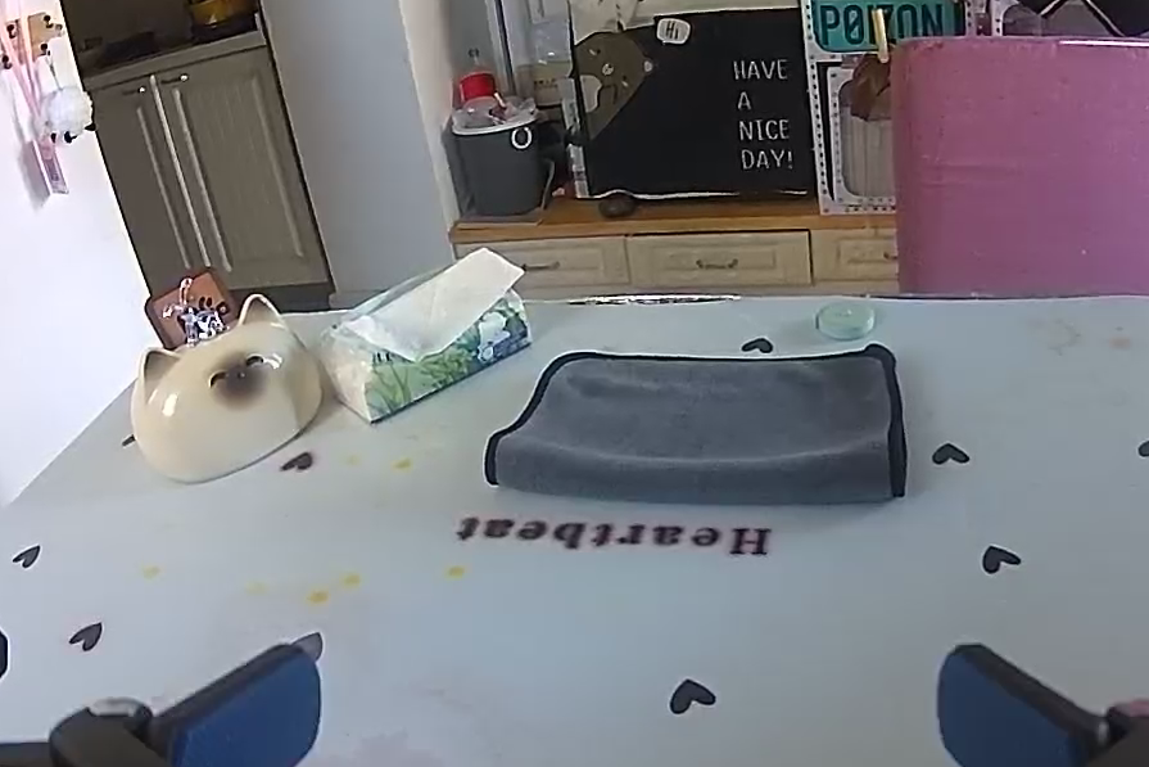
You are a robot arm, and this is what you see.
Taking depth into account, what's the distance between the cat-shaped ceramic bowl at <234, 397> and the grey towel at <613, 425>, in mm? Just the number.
316
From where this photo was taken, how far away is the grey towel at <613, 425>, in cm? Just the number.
73.5
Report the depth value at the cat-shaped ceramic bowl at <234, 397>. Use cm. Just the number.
74.5
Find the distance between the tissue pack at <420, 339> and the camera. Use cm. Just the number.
80.7
